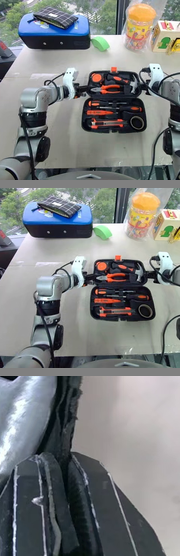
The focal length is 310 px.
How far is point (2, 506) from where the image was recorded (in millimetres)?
69

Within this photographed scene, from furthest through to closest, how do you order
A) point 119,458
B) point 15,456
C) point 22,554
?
point 119,458
point 15,456
point 22,554

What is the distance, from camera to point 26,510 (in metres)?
0.066

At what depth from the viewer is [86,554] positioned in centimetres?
6.6

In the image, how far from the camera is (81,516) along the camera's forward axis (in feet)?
0.233

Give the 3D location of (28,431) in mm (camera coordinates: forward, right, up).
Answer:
(99, -20, 11)

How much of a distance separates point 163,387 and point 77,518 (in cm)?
7.9

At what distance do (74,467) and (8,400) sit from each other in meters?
0.034

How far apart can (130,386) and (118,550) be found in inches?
3.22

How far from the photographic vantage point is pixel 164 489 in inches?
5.07

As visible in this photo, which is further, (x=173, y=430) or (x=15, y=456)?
(x=173, y=430)

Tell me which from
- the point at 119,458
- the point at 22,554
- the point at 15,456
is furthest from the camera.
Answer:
the point at 119,458

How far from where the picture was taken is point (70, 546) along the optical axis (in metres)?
0.066

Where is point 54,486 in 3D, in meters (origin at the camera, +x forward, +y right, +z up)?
(0.076, -0.009, -0.005)

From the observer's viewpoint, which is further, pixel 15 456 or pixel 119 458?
pixel 119 458

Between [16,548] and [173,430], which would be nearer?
[16,548]

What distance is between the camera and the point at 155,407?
0.426 feet

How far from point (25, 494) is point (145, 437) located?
71mm

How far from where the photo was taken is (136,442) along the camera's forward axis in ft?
0.422

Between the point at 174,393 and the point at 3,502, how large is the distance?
0.288 feet

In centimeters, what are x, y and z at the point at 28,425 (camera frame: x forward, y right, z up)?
(9.9, -2.0, 1.3)

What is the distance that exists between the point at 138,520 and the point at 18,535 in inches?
1.02

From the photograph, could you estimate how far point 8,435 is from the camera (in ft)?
0.323
